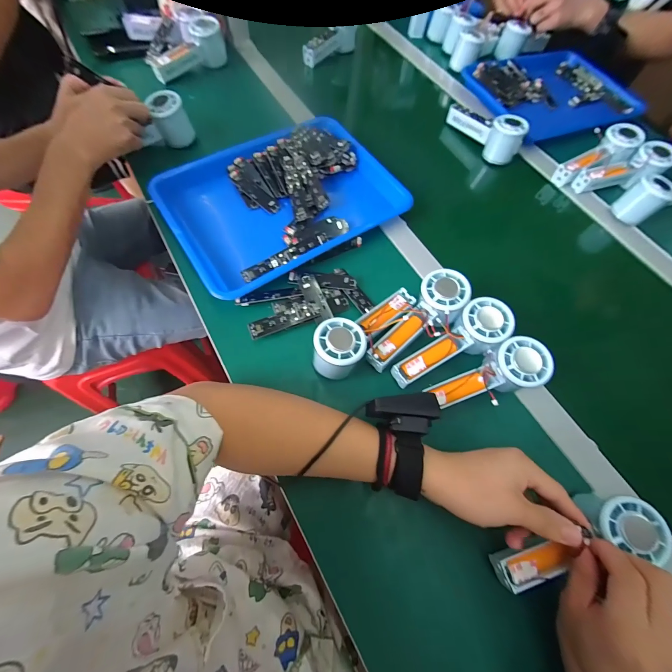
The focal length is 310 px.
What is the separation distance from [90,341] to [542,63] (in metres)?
1.139

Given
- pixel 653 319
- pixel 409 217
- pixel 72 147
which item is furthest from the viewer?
pixel 409 217

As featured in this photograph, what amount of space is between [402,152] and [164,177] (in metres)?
0.759

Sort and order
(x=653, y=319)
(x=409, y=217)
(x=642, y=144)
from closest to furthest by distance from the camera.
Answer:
1. (x=642, y=144)
2. (x=653, y=319)
3. (x=409, y=217)

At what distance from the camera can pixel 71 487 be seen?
0.174m

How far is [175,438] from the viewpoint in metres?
0.238

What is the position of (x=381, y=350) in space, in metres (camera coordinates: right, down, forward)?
(0.055, 0.017, 0.368)

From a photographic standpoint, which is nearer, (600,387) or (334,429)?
(334,429)

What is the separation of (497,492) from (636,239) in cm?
53.7

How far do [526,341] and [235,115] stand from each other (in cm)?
65.3

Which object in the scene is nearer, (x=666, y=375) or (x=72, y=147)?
(x=72, y=147)

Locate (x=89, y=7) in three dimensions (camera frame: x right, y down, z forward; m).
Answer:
(-0.596, -0.795, 0.742)

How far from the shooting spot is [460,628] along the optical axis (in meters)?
0.301

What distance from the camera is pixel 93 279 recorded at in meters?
0.574

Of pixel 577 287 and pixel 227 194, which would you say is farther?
pixel 577 287

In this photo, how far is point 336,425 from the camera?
0.297 meters

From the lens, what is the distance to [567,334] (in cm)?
89.4

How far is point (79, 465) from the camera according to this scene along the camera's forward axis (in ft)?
0.589

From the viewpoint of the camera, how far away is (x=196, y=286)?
0.408m

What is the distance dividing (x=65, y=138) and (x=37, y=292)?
0.209 metres

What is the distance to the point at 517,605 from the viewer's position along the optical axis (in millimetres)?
289

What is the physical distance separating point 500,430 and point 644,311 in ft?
1.799

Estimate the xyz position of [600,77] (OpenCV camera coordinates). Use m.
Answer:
(0.578, -0.564, 0.670)
